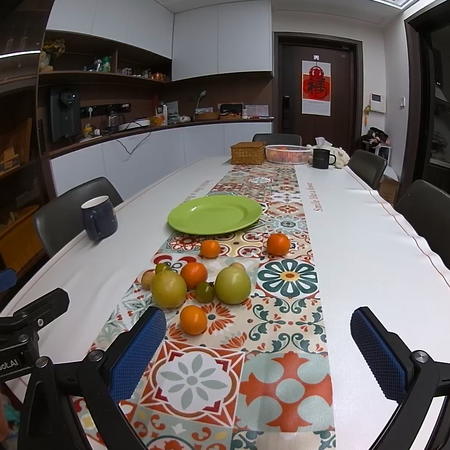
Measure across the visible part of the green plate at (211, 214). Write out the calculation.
True size ≈ 21.3 cm
Edge pixels: (168, 221), (261, 208)
Apparent size = sqrt((261 - 168)^2 + (221 - 208)^2) = 94 px
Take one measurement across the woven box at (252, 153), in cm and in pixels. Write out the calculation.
True size ≈ 16.8 cm
Edge pixels: (231, 153), (265, 153)
Apparent size = 265 - 231 = 34 px
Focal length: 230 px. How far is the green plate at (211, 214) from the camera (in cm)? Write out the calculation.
Depth = focal length * true size / apparent size = 230 * 21.3 / 94 = 52.1 cm
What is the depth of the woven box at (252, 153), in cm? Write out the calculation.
Depth = focal length * true size / apparent size = 230 * 16.8 / 34 = 113.6 cm
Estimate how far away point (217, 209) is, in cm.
55.3
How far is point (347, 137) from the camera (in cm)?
225.7
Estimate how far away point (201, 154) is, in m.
2.099
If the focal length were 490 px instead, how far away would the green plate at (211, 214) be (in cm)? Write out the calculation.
Depth = focal length * true size / apparent size = 490 * 21.3 / 94 = 111.0 cm
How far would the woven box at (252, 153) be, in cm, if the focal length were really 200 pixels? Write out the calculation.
Depth = focal length * true size / apparent size = 200 * 16.8 / 34 = 98.8 cm
